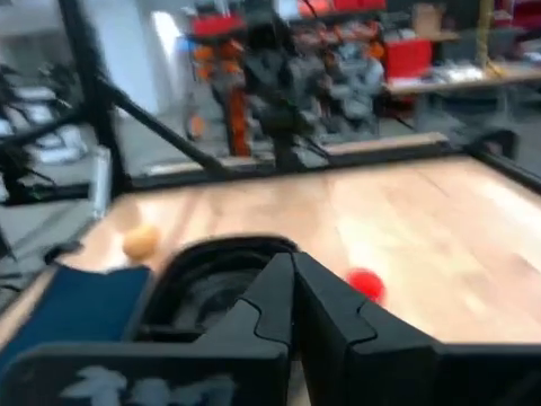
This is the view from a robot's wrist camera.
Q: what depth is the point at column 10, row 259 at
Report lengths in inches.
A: The depth is 84.3 in.
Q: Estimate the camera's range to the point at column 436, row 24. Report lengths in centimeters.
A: The camera is 344.0 cm from the point at column 436, row 24.
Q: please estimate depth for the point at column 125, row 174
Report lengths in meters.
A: About 0.733 m.
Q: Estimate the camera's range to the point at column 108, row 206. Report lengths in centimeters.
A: Its depth is about 68.8 cm.
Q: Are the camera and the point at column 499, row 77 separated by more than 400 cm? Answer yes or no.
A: no
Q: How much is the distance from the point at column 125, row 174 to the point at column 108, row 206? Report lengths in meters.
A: Estimated: 0.081 m.
